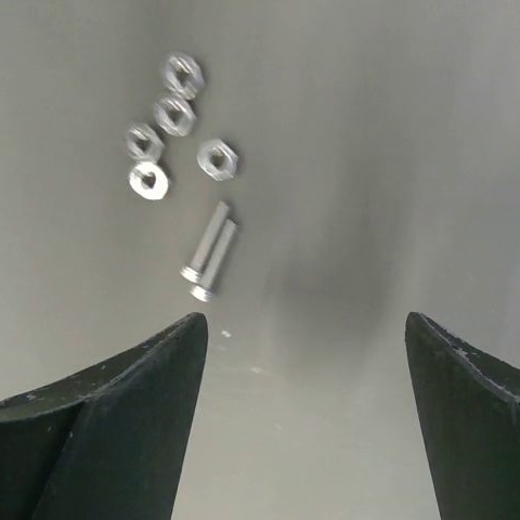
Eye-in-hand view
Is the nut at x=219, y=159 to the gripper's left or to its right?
left
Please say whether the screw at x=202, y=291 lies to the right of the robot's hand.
no
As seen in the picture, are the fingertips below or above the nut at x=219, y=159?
below
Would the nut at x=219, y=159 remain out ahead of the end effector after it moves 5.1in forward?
no
